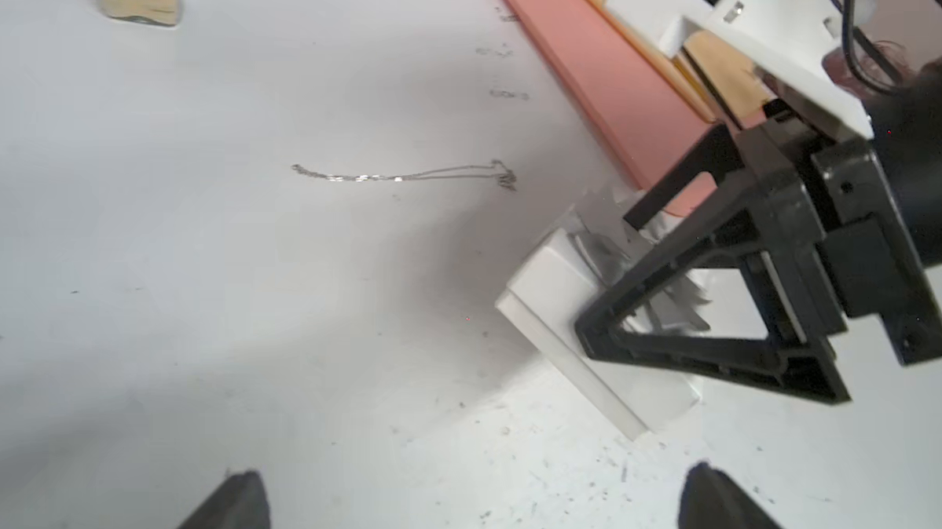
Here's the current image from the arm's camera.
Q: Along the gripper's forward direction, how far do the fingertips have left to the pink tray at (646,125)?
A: Around 15.8 in to go.
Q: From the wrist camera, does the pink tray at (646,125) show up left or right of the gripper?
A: Right, no doubt.
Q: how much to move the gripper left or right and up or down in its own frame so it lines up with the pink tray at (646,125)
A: Shift 6.3 in to the right and 3.1 in down.
